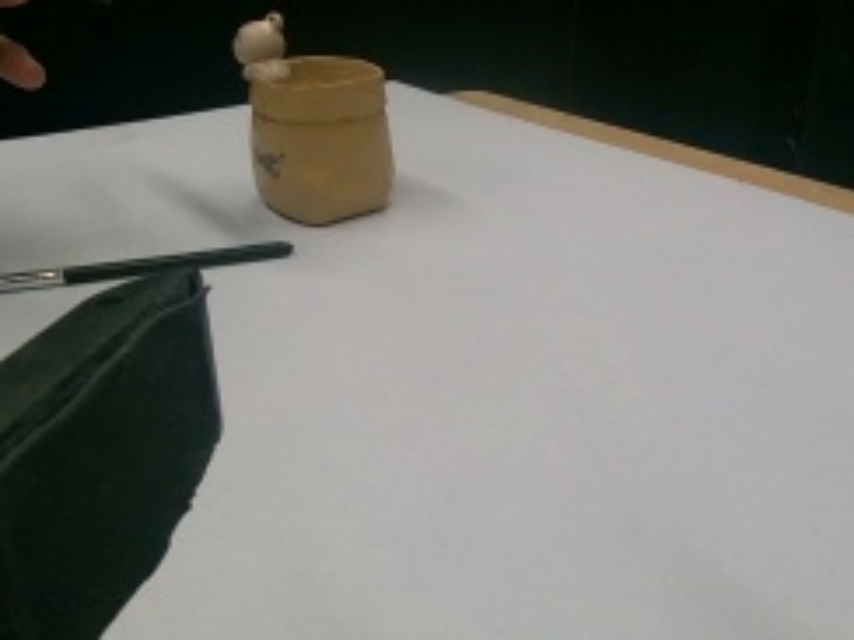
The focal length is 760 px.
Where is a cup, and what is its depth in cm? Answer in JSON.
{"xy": [320, 120], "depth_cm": 38.9}
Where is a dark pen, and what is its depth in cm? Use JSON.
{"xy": [47, 278], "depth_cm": 34.5}
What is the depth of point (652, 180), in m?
0.486
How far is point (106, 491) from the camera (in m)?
0.067
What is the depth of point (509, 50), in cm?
148.0
